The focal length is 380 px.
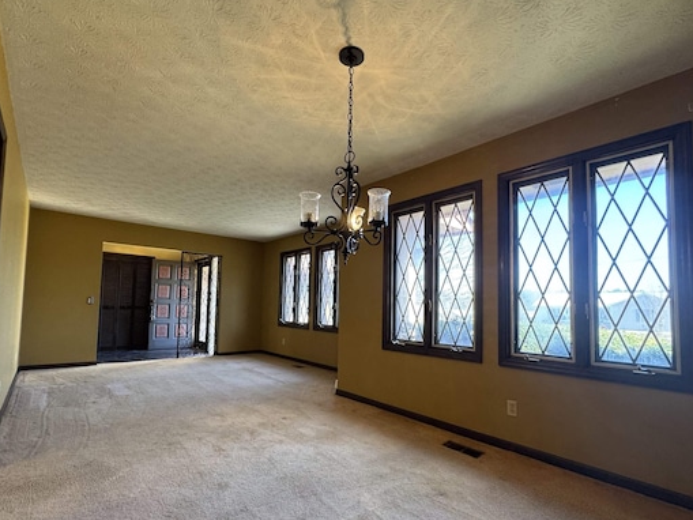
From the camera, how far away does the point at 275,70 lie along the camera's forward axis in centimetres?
245

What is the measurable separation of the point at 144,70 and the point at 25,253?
15.2ft

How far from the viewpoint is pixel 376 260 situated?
14.0 ft

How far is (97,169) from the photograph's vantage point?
14.0 ft

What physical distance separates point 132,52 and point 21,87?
1.05 meters

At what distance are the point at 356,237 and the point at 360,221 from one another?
122 millimetres

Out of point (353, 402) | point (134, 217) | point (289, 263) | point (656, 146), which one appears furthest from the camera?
point (289, 263)

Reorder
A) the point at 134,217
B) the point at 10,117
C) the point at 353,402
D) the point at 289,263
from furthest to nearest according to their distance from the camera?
the point at 289,263, the point at 134,217, the point at 353,402, the point at 10,117

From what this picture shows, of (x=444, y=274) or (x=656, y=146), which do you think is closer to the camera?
(x=656, y=146)

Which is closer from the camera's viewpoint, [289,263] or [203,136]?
[203,136]

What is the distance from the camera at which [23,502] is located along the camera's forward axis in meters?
1.98

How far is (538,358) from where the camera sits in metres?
2.83

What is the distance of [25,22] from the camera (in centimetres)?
209

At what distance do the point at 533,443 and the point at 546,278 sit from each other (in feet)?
4.03

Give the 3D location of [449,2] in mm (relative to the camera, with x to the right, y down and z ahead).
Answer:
(490, -1213, 1910)

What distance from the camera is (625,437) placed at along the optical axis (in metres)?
2.33

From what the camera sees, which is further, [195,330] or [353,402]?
[195,330]

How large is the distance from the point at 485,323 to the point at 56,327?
641 cm

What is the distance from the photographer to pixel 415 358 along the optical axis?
3.69 m

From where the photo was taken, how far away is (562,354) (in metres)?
2.73

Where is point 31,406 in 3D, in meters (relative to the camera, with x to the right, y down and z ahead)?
(-3.18, 1.49, 3.80)

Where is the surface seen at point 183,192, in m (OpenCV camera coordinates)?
(-2.10, -0.85, 5.01)

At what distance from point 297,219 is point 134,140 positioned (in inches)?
125
